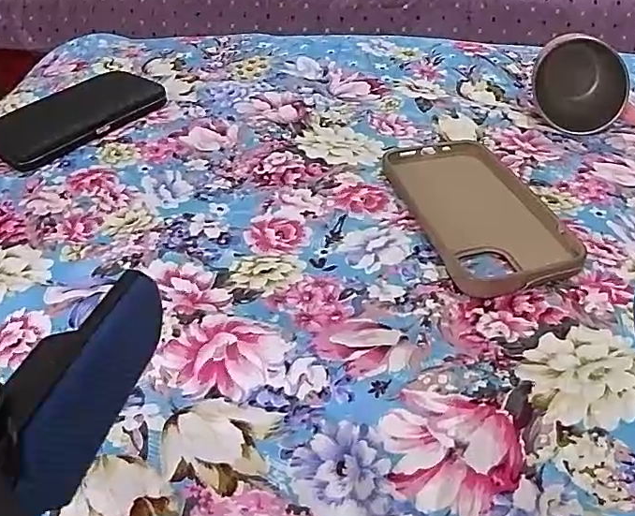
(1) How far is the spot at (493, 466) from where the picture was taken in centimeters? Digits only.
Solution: 20.4
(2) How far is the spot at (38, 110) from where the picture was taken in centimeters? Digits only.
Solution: 43.3
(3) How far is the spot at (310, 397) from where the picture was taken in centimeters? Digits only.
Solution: 23.7
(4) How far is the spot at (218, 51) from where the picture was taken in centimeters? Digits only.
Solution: 56.3
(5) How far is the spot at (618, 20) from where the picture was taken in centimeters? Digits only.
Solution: 97.3
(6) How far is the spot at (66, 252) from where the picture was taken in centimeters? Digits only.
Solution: 31.1
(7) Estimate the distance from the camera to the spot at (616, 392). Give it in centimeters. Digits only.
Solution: 22.0
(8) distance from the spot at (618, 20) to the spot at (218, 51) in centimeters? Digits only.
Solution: 85.6
